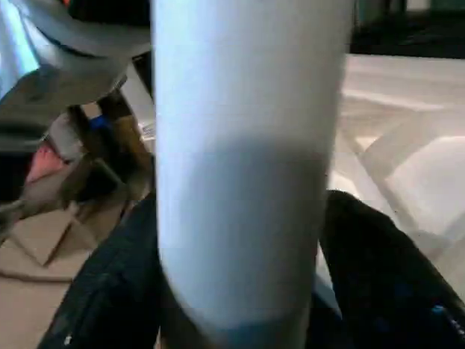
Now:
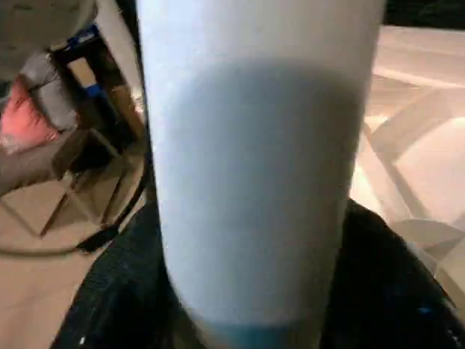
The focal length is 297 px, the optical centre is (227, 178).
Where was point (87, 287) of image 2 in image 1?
on the gripper
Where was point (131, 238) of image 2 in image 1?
on the gripper
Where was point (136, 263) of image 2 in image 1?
on the gripper
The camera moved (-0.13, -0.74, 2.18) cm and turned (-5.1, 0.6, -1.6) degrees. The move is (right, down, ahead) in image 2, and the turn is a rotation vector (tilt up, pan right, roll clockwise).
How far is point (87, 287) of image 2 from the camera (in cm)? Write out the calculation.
In image 1: it moves with the camera, so can't triangulate
Depth ≈ 6.7 cm
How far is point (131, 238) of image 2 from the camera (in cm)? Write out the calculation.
In image 1: it moves with the camera, so can't triangulate
Depth ≈ 7.8 cm
